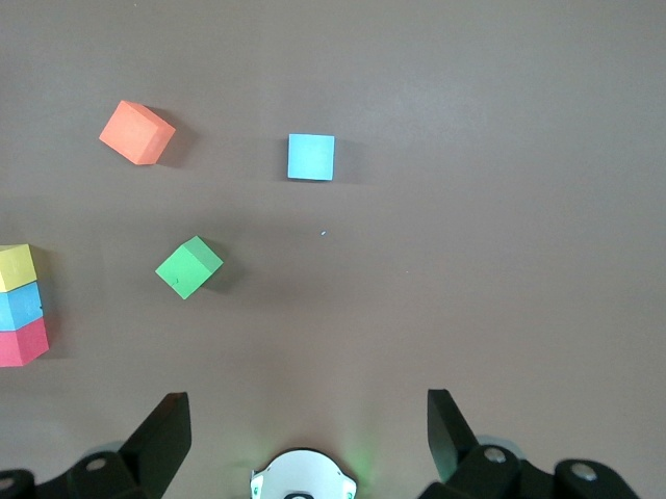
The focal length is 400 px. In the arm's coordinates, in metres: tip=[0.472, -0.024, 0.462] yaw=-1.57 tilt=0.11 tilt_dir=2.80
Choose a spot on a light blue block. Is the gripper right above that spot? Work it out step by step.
Light blue block: pixel (310, 151)
Going straight down, the gripper lands at: (336, 224)
Gap right in the picture ≈ -0.031 m
Gap up in the picture ≈ 0.109 m
Picture right, in the arm's axes = (cos(yaw), sin(yaw)) = (cos(-1.57), sin(-1.57)) = (0.001, -1.000)
Picture up, in the arm's axes = (-sin(yaw), cos(yaw)) = (1.000, 0.001)
Move = gap right * picture right + gap up * picture up = -0.031 * (0.001, -1.000) + 0.109 * (1.000, 0.001) = (0.109, 0.031) m
New position = tip + move = (0.472, -0.024) + (0.109, 0.031) = (0.581, 0.007) m
Distance to move = sqrt(0.109^2 + 0.031^2) = 0.113 m
Lined up (within 0.02 m)? 0.113 >= 0.02, so no
